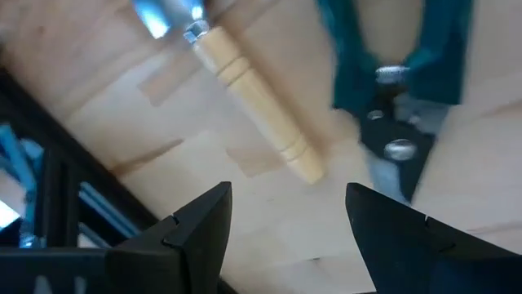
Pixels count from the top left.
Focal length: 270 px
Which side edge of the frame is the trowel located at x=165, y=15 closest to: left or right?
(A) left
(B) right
A
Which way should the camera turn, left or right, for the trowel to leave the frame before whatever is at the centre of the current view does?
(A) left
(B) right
B
